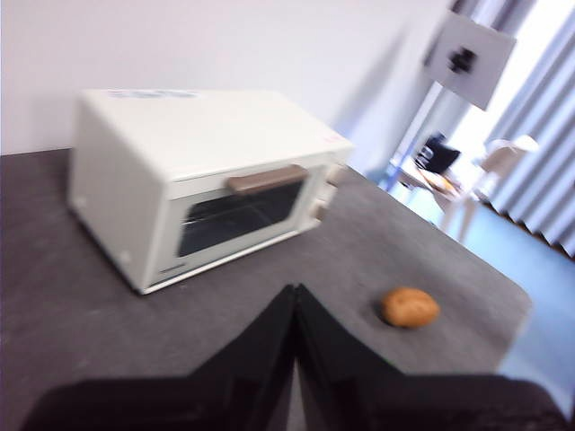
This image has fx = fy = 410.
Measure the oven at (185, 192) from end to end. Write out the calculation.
True size ≈ 41.2 cm
Edges: (68, 192), (335, 192)
Size in the image = 335 − 68 = 267 px
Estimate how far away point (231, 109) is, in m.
0.61
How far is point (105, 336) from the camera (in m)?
0.48
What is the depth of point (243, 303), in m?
0.59
